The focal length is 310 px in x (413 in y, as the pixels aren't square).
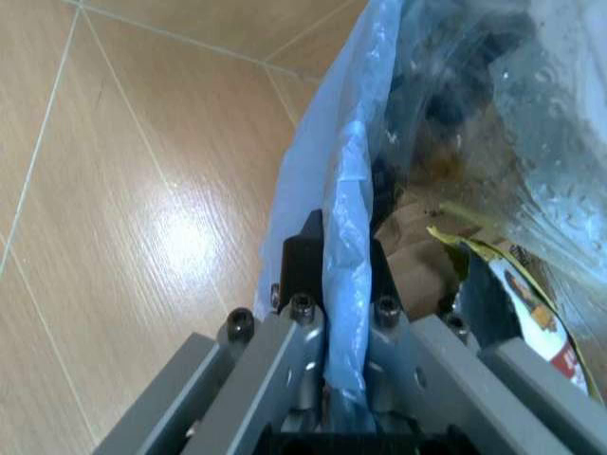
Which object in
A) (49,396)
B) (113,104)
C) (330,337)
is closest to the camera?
(330,337)

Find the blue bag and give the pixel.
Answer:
(345, 236)

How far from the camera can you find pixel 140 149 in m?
0.31

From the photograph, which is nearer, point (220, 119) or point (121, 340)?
point (121, 340)

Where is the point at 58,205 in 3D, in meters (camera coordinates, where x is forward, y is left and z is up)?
(0.297, 0.236, 0.017)

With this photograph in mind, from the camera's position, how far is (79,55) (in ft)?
1.04

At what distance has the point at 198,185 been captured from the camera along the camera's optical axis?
0.32m

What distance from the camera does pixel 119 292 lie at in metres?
0.29

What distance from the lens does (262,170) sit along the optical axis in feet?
1.07

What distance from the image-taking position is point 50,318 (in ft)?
0.93

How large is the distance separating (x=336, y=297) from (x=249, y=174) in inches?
9.76

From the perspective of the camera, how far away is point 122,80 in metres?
0.32

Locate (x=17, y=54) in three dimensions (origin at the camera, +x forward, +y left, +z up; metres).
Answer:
(0.309, 0.286, 0.132)

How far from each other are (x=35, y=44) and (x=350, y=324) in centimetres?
39.7

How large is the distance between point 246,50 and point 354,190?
289 millimetres

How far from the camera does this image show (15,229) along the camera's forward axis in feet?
0.95

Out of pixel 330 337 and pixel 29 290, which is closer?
pixel 330 337

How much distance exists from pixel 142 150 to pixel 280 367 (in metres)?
0.30
